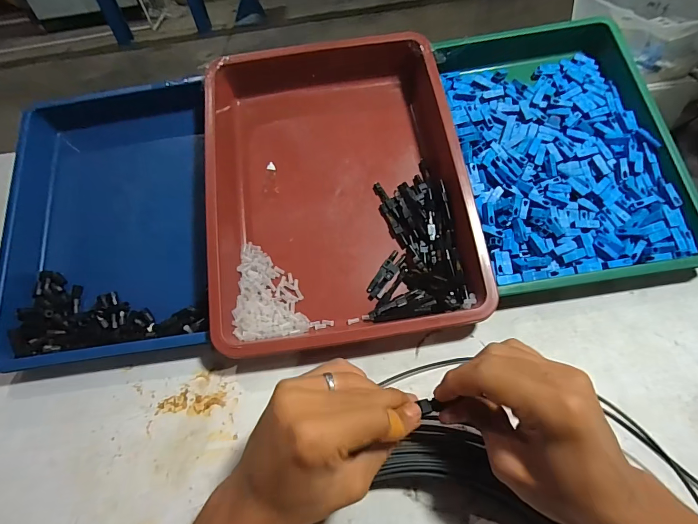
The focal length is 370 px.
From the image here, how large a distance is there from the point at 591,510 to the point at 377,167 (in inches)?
13.92

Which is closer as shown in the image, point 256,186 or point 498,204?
point 498,204

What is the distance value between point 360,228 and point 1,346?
38.0 cm

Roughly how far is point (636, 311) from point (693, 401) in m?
0.09

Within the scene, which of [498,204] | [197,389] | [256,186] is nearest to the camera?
[197,389]

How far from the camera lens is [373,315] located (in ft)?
1.22

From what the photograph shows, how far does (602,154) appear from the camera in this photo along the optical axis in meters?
0.41

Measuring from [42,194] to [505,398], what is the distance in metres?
0.53

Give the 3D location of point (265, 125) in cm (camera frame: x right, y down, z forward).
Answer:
(-10.4, -17.1, 45.6)

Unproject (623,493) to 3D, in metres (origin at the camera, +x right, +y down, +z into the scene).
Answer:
(0.149, 0.125, 0.198)

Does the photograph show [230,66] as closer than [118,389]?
No

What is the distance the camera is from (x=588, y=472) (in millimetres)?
189

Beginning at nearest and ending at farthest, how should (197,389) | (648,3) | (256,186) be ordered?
1. (197,389)
2. (256,186)
3. (648,3)

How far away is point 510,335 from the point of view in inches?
13.95

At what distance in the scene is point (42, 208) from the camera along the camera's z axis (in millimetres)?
428

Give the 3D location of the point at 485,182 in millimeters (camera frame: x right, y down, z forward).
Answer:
(154, -89, 411)

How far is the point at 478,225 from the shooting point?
355mm

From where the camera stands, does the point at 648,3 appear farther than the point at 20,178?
Yes

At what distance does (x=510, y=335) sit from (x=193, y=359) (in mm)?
316

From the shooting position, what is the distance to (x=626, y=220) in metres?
0.38

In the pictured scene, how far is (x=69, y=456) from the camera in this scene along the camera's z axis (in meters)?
0.32

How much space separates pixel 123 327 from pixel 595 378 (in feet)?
1.51

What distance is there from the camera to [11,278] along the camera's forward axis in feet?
1.25
